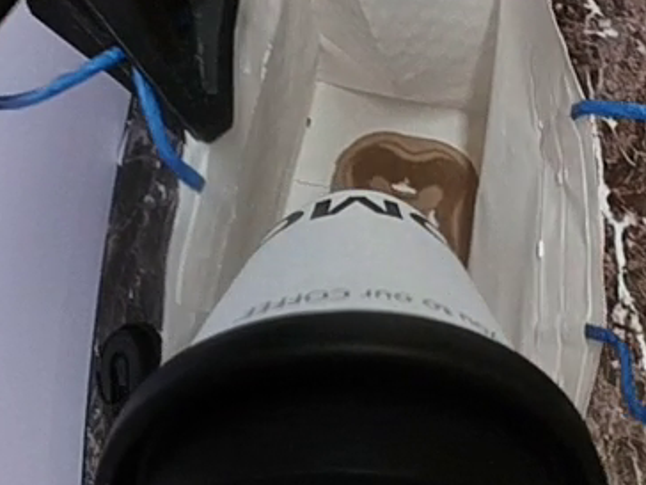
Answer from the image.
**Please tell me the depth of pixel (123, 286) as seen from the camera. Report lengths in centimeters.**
71.4 centimetres

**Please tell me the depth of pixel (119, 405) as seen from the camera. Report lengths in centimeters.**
48.3 centimetres

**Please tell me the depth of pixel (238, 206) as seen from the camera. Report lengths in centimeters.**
21.0 centimetres

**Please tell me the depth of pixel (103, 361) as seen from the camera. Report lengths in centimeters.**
50.8 centimetres

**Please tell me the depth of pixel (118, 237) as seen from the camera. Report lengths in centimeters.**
74.1 centimetres

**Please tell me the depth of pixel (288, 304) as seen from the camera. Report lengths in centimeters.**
8.8 centimetres

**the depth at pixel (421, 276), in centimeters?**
10.4 centimetres

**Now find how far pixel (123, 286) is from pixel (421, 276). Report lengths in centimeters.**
66.5 centimetres

